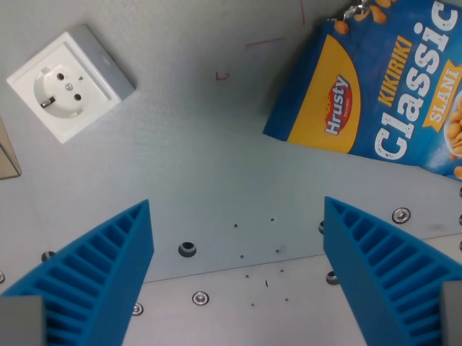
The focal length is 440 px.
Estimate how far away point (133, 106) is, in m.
0.377
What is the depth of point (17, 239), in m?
0.430
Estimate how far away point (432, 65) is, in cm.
33.9
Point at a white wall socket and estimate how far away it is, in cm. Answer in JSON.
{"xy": [71, 83], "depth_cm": 33.9}
